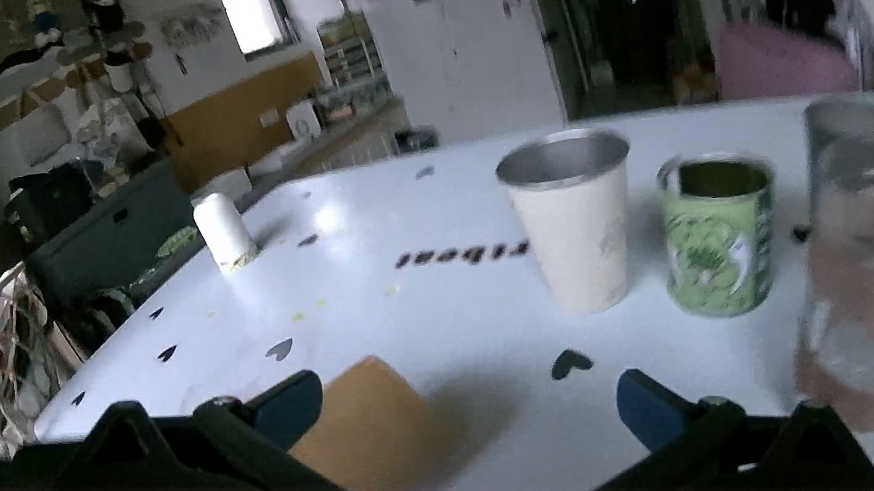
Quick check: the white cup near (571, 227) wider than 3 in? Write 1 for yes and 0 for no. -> 0
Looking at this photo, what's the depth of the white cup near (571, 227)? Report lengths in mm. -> roughly 250 mm
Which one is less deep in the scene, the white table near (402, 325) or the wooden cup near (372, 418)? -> the wooden cup
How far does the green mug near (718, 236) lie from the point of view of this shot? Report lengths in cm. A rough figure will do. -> roughly 22 cm
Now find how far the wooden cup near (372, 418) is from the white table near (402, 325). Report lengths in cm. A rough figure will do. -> roughly 16 cm
